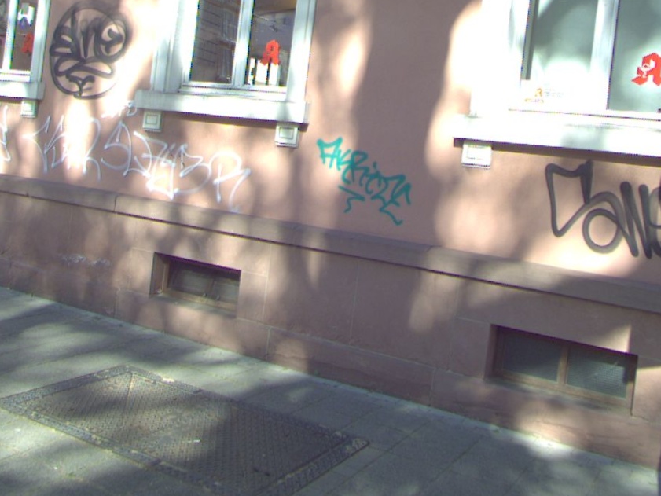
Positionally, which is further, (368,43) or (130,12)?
(130,12)

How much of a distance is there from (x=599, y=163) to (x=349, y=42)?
5.66ft

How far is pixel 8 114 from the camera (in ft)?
21.1

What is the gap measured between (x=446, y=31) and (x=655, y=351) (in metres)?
2.07

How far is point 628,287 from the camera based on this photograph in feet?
13.4

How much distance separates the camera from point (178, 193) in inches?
220

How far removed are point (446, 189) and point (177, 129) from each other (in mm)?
2091

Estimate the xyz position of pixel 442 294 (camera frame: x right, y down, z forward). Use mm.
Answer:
(646, 256, 4579)

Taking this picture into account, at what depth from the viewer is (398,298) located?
472 cm

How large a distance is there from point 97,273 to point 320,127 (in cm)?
212

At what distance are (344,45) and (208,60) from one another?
156cm

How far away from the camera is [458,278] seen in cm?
451

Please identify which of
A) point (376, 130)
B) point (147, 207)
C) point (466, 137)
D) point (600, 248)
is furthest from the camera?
point (147, 207)

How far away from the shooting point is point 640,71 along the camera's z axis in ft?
15.4

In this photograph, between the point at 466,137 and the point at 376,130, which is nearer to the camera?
the point at 466,137

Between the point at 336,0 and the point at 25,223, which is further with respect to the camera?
the point at 25,223

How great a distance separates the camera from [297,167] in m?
5.12

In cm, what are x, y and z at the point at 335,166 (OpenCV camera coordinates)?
(3, -51, 497)

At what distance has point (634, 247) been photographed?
13.7ft

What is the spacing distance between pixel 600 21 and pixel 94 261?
154 inches

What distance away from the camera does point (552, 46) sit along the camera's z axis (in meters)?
4.94

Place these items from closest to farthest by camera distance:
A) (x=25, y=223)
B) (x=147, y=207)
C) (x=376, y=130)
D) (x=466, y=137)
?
(x=466, y=137), (x=376, y=130), (x=147, y=207), (x=25, y=223)

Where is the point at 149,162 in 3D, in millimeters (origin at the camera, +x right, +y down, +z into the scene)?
(-1348, -616, 5704)
